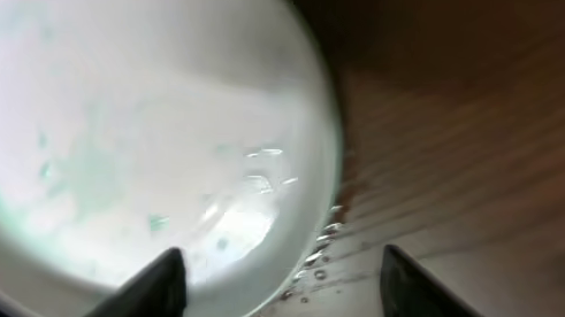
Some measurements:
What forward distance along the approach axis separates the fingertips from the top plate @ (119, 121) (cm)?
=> 8.3 cm
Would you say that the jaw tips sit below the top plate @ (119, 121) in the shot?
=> yes
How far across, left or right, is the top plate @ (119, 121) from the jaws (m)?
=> 0.071 m left
